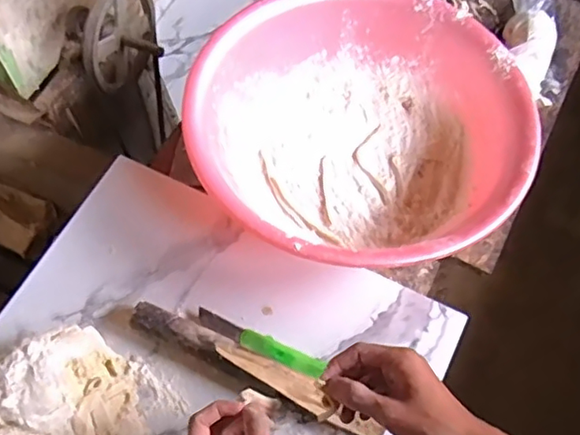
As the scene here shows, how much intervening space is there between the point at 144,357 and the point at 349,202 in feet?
1.055

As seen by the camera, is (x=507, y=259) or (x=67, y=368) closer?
(x=67, y=368)

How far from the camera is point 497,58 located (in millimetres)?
760

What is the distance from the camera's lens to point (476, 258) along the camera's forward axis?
29.33 inches

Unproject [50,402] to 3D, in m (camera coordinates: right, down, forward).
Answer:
(-0.239, 0.185, 0.579)

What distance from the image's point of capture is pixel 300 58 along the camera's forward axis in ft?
2.793

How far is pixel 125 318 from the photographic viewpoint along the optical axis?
683mm

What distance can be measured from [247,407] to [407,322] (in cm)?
26.8

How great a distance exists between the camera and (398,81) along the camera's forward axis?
0.857m

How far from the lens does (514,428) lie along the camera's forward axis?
1702mm

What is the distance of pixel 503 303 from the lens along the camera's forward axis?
1789mm

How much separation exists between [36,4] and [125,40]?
14.7cm

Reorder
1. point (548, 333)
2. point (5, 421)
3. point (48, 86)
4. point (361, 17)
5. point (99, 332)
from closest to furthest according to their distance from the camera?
1. point (5, 421)
2. point (99, 332)
3. point (361, 17)
4. point (48, 86)
5. point (548, 333)

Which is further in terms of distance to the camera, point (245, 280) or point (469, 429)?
point (245, 280)

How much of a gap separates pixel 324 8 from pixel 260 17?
9.7 centimetres

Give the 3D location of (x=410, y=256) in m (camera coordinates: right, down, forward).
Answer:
(0.129, 0.042, 0.614)

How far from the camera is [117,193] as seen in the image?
2.468ft

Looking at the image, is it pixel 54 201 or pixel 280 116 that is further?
pixel 54 201

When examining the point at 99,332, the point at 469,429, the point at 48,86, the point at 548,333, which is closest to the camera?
the point at 469,429

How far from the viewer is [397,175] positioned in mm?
792

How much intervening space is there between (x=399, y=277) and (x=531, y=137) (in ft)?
0.755

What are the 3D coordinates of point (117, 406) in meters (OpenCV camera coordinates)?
(-0.184, 0.203, 0.619)
